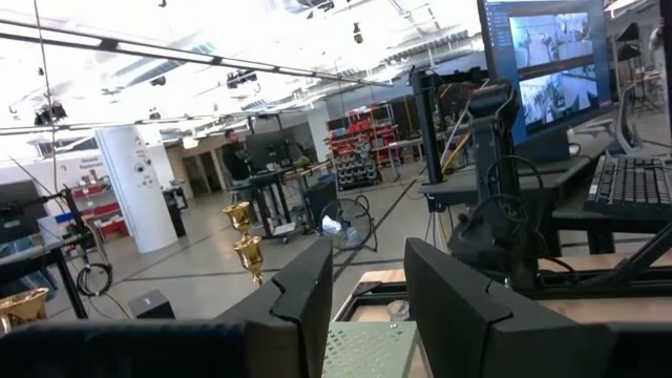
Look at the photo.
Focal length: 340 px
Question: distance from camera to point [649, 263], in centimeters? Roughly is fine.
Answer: Its depth is about 56 cm.

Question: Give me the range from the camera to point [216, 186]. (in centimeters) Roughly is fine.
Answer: It's roughly 637 cm from the lens.

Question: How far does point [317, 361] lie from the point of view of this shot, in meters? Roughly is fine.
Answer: That's 0.08 m.

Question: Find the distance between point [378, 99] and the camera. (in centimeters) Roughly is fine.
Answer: 589 cm.

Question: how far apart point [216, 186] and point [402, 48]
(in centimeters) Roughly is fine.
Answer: They're about 408 cm apart.

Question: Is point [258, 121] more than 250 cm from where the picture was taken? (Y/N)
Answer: Y

